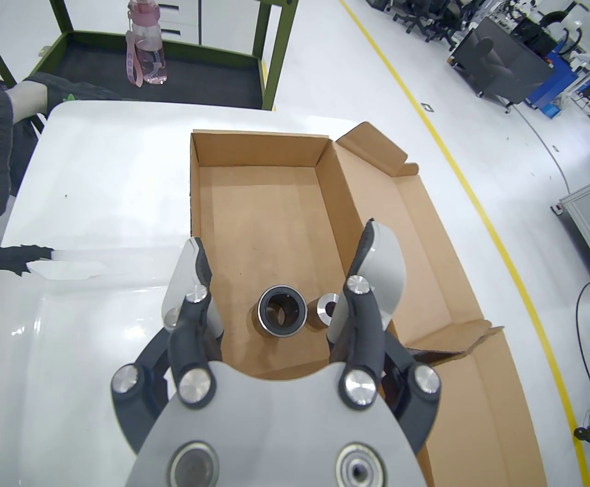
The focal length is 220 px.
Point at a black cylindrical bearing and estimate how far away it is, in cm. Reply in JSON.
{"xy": [281, 310], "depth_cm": 26.6}
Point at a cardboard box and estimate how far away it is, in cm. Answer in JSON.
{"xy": [281, 208], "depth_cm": 35.5}
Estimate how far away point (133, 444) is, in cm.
5.5
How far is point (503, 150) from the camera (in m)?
2.04
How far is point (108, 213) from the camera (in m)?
0.30
